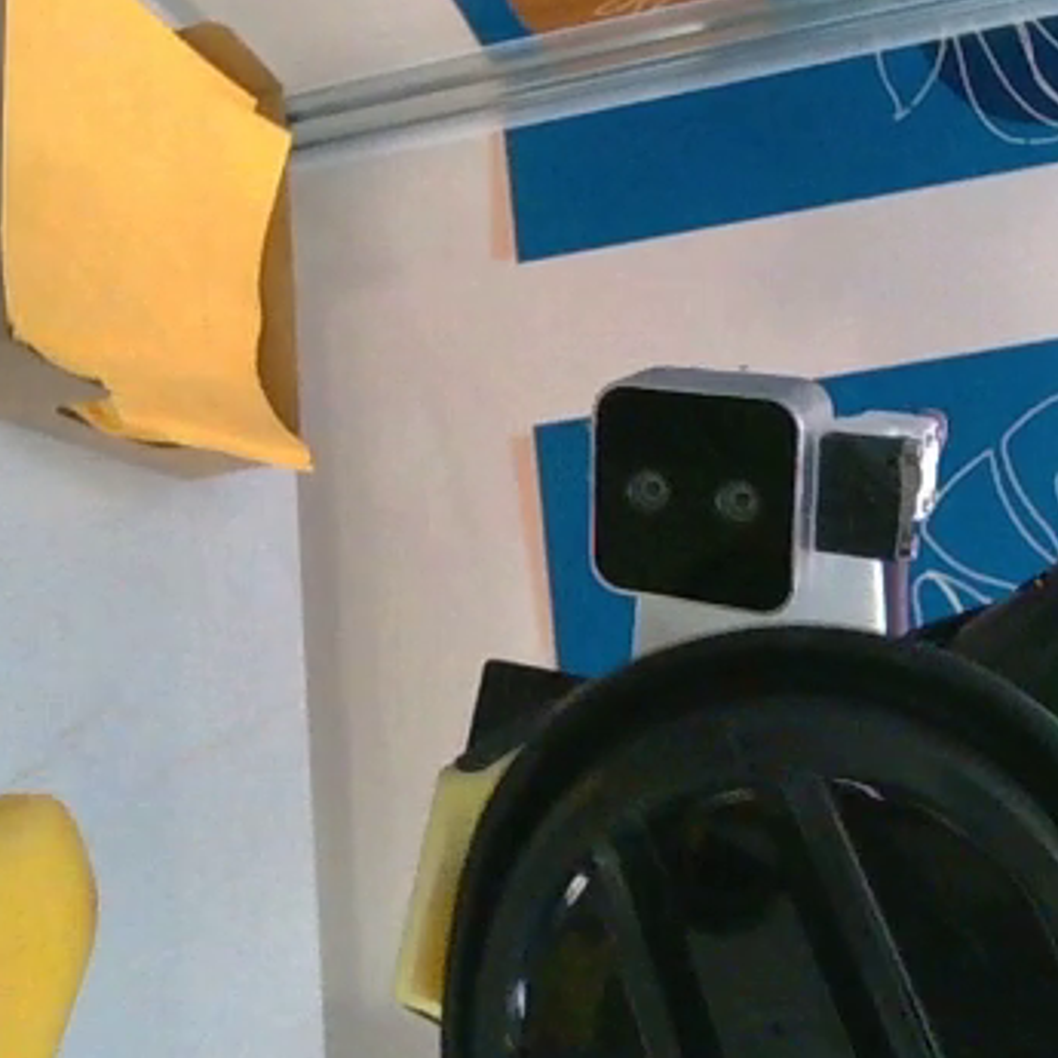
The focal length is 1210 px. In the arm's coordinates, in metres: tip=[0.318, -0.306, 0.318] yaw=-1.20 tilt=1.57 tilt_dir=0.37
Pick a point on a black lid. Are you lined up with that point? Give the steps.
Black lid: pixel (820, 912)
Spot straight below the gripper: left of the picture
Offset right in the picture: about 0.031 m
Offset up in the picture: about 0.020 m
Picture right, in the arm's axes = (cos(yaw), sin(yaw)) = (cos(-1.20), sin(-1.20)) = (0.362, -0.932)
Picture up, in the arm's axes = (-sin(yaw), cos(yaw)) = (0.932, 0.362)
Move = offset right * picture right + offset up * picture up = 0.031 * (0.362, -0.932) + 0.020 * (0.932, 0.362) = (0.030, -0.022) m
Target = tip + move = (0.318, -0.306) + (0.030, -0.022) = (0.348, -0.328) m
Distance to move = sqrt(0.030^2 + (-0.022)^2) = 0.037 m
Lined up (within 0.02 m)? 0.037 >= 0.02, so no
